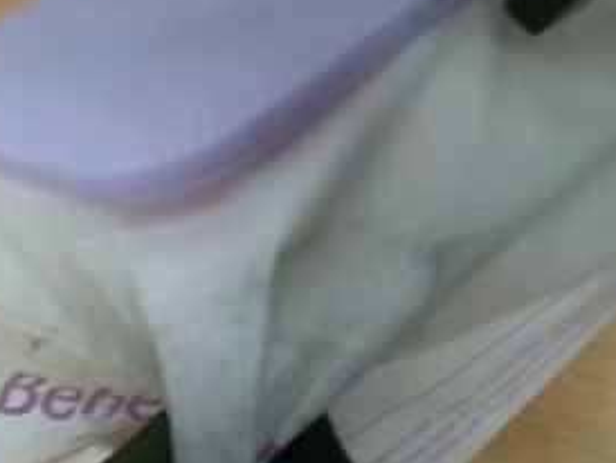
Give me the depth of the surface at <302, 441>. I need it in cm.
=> Around 10.5 cm.
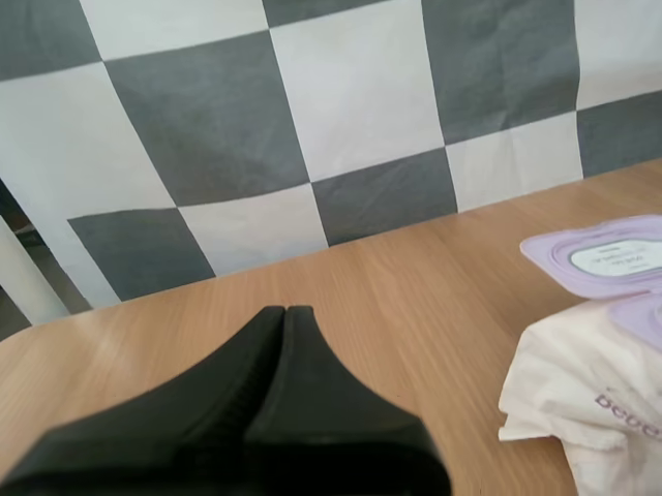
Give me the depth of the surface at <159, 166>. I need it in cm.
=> Around 42.3 cm.
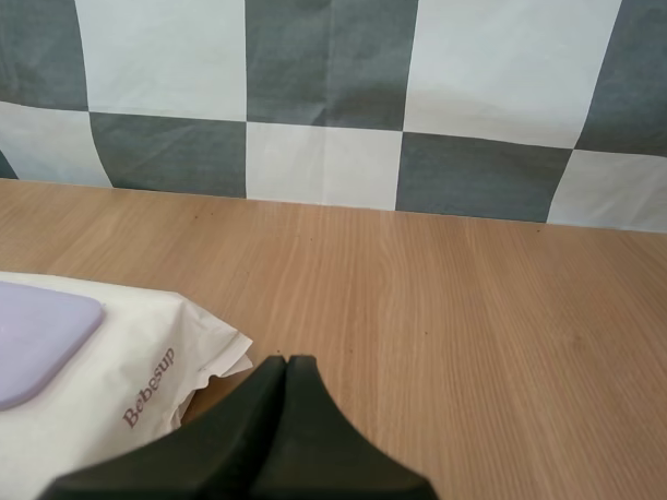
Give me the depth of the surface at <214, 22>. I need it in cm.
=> Around 38.9 cm.
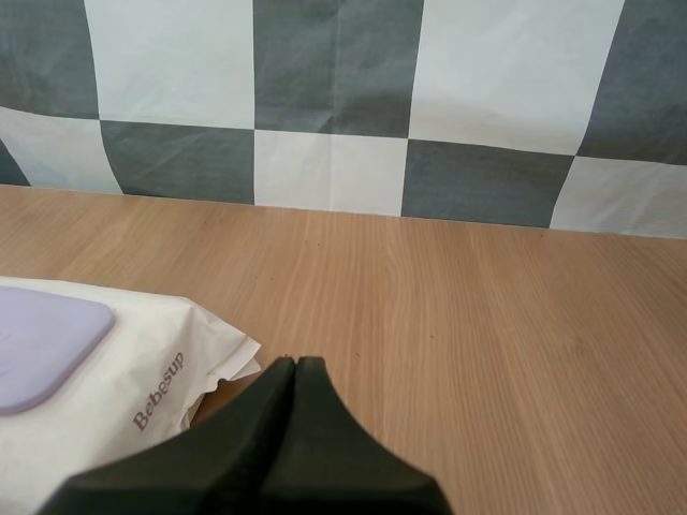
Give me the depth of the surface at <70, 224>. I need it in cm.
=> Around 39.5 cm.
